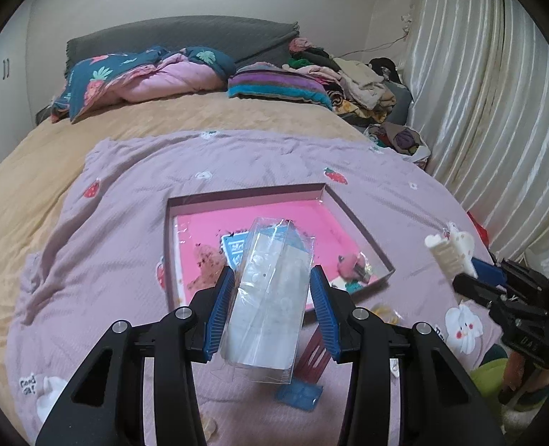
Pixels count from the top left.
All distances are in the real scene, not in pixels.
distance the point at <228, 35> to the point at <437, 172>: 80 inches
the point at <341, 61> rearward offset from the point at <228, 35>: 9 inches
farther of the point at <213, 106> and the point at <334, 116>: the point at <334, 116>
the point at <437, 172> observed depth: 52 inches
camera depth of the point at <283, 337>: 4 inches
